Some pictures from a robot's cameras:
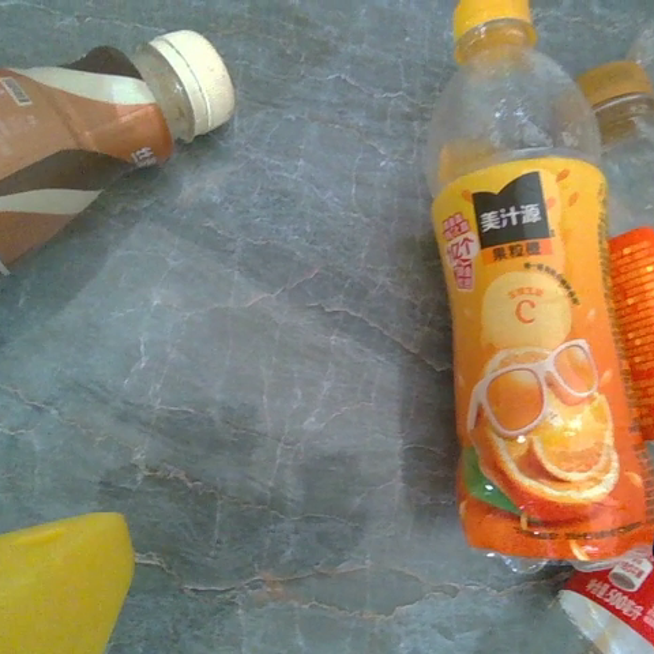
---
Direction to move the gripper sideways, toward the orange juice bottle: right.
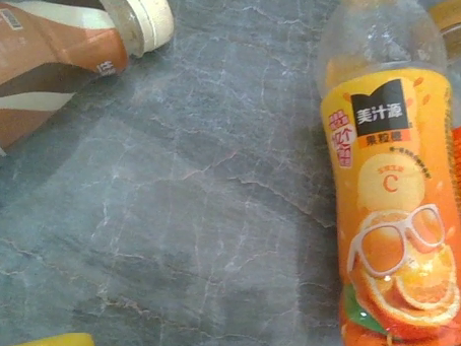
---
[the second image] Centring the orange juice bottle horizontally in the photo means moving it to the left.
